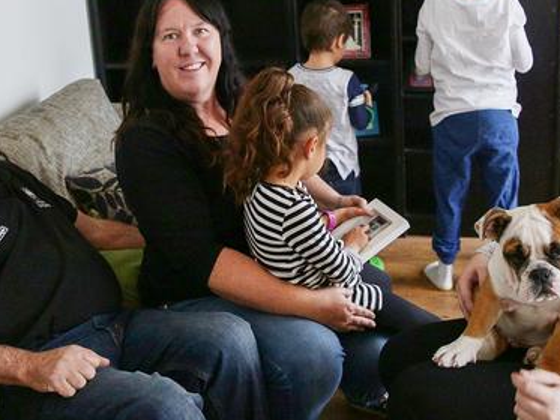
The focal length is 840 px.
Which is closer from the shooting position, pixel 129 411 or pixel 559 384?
pixel 559 384

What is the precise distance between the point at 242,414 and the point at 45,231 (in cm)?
62

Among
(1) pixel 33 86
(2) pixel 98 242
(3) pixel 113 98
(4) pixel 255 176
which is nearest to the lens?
(4) pixel 255 176

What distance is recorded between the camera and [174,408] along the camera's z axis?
1.65 m

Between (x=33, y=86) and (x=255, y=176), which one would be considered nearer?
(x=255, y=176)

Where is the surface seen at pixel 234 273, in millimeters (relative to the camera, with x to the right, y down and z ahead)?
(-102, 146, 1945)

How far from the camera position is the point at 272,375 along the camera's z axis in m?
1.93

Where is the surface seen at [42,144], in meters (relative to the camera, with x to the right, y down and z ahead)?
(-0.70, -0.19, 2.55)

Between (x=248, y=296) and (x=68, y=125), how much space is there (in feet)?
3.77

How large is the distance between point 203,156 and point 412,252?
1.84 meters

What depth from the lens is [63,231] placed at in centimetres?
204

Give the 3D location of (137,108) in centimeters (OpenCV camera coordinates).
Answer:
(-34, -25, 206)

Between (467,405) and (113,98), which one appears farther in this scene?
(113,98)

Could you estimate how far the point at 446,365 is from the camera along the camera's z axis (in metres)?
1.51

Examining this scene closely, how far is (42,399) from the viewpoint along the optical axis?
66.0 inches

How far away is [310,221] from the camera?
189cm

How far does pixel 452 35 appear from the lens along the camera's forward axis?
10.3 feet

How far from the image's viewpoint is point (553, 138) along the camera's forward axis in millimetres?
3563

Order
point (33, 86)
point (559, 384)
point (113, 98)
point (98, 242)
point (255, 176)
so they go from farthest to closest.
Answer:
1. point (113, 98)
2. point (33, 86)
3. point (98, 242)
4. point (255, 176)
5. point (559, 384)

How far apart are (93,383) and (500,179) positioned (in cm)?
202

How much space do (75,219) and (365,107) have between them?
1469mm

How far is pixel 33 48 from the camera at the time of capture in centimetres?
327

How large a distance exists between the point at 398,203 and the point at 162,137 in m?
1.99
